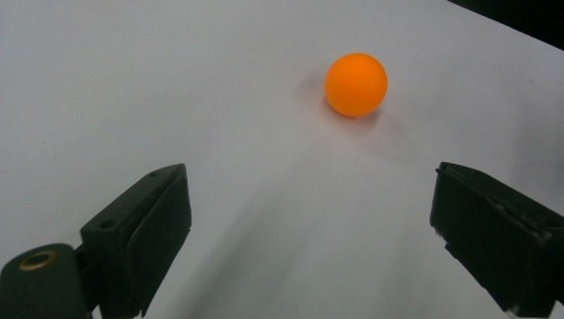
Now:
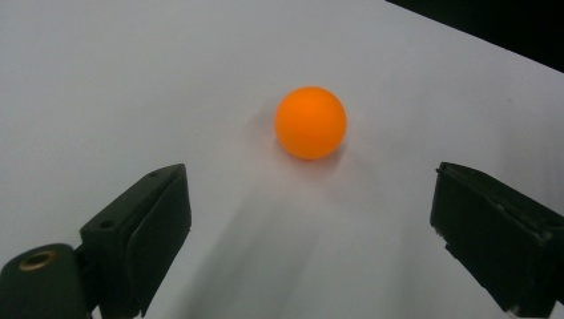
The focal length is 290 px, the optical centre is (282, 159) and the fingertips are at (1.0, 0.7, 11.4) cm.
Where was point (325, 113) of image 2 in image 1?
[369, 77]
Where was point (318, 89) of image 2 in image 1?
[365, 56]
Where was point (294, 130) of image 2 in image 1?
[341, 90]
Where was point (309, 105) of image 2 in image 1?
[356, 69]
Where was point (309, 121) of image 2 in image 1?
[357, 81]
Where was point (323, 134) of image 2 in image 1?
[366, 95]
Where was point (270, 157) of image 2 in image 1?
[317, 114]
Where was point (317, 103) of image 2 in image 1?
[363, 67]
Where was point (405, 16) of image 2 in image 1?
[438, 3]
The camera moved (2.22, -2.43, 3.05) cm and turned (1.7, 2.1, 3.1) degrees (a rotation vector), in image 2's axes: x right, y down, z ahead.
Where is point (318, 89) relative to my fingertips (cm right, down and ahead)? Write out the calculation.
In image 1: (365, 56)
Lens distortion: small
Corrected for the turn = (365, 56) rotated by (-1.7, -2.1, -3.1) degrees = (348, 63)
Disparity in x = 348 - 318 = 30 px
Pixels from centre = 348 - 282 = 66 px
Depth = (focal length · move right - pixels from centre · move ahead) / disparity = (290 · 2.22 - 66 · 3.05) / 30 = (643.8 - 201.3) / 30 = 442.5 / 30 = 14.8 cm
Right of the camera = (x - centre x) · depth / focal length = (318 - 282) · 14.8 / 290 = 1.8 cm
Down from the camera = (y - centre y) · depth / focal length = (89 - 159) · 14.8 / 290 = -3.6 cm
Offset = (right, down, depth) - fingertips = (1.8, -3.6, 14.8) - (1.0, 0.7, 11.4) = (0.8, -4.3, 3.4) cm
Between the fingers? no
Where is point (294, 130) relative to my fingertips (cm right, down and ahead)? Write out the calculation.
In image 1: (341, 90)
Lens distortion: small
Corrected for the turn = (341, 90) rotated by (-1.7, -2.1, -3.1) degrees = (326, 97)
Disparity in y = 97 - 130 = -33 px
Pixels from centre = 97 - 159 = -62 px
Depth = (focal length · move down - pixels from centre · move ahead) / disparity = (290 · (-2.43) - (-62) · 3.05) / (-33) = (-704.7 - (-189.1)) / (-33) = -515.6 / (-33) = 15.6 cm
Right of the camera = (x - centre x) · depth / focal length = (294 - 282) · 15.6 / 290 = 0.6 cm
Down from the camera = (y - centre y) · depth / focal length = (130 - 159) · 15.6 / 290 = -1.6 cm
Offset = (right, down, depth) - fingertips = (0.6, -1.6, 15.6) - (1.0, 0.7, 11.4) = (-0.4, -2.3, 4.2) cm
Between the fingers? no
